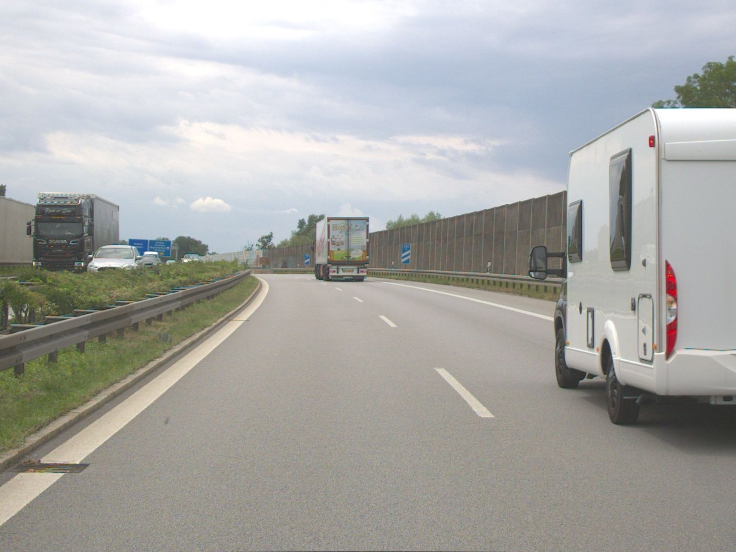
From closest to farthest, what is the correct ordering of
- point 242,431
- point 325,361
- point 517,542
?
1. point 517,542
2. point 242,431
3. point 325,361

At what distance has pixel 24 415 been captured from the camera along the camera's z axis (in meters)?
12.8

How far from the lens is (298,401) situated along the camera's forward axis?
15.8 meters

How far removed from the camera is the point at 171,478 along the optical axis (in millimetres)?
10503

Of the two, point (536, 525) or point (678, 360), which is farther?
point (678, 360)

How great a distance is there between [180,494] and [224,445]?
2480mm

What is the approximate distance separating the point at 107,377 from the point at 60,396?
2.45m

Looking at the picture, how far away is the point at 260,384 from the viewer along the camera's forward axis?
17862 millimetres

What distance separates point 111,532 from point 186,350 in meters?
14.5

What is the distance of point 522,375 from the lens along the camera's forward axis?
63.7 ft

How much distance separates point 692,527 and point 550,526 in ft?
2.56

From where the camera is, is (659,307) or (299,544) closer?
(299,544)

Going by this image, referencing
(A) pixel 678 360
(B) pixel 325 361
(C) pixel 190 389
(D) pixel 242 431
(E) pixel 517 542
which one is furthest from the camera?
(B) pixel 325 361

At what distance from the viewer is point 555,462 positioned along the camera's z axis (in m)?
11.4

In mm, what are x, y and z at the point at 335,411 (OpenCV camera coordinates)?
(-313, 1278, 14939)

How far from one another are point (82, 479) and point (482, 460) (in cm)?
295

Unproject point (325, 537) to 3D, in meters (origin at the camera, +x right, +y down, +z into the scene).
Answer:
(-0.22, 1.38, 8.38)

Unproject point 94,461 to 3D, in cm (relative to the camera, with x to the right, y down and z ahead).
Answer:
(-197, 132, 1134)

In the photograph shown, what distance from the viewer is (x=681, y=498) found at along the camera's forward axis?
31.9 feet

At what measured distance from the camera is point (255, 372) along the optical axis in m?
19.5

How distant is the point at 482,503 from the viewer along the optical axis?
31.2ft

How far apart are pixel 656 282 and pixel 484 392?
4.96 metres
